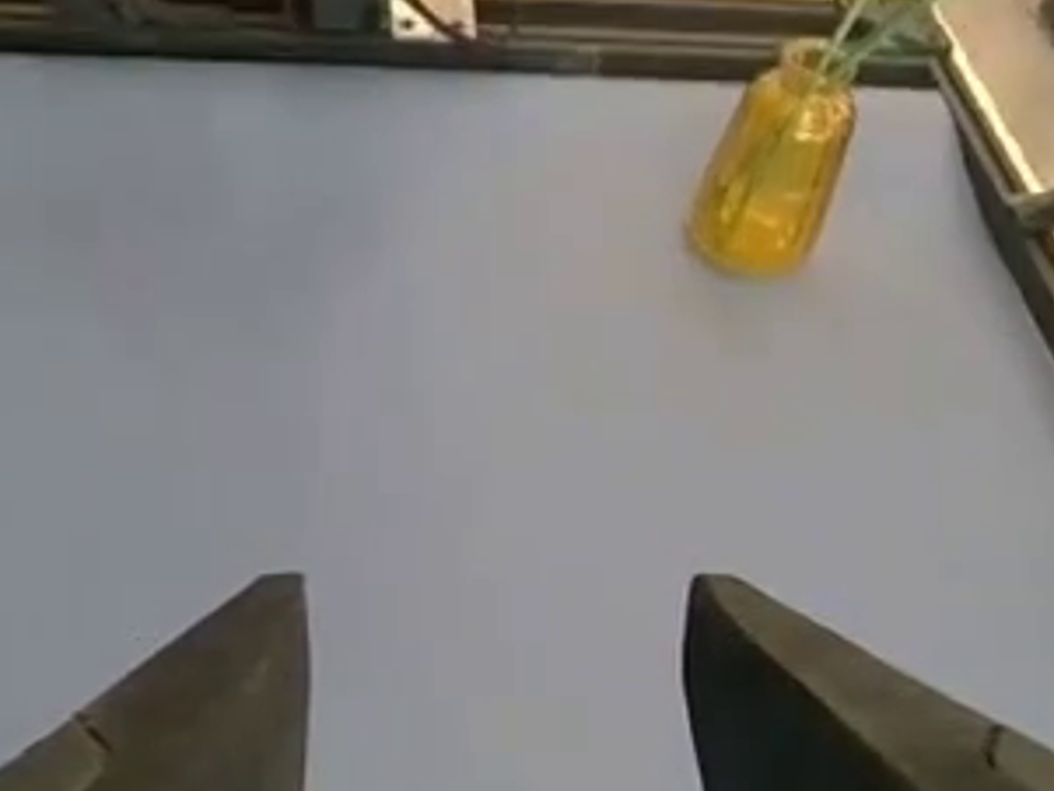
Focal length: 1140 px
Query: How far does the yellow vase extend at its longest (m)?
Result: 0.119 m.
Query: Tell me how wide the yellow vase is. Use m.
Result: 0.058 m.
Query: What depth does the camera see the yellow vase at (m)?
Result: 0.546 m.
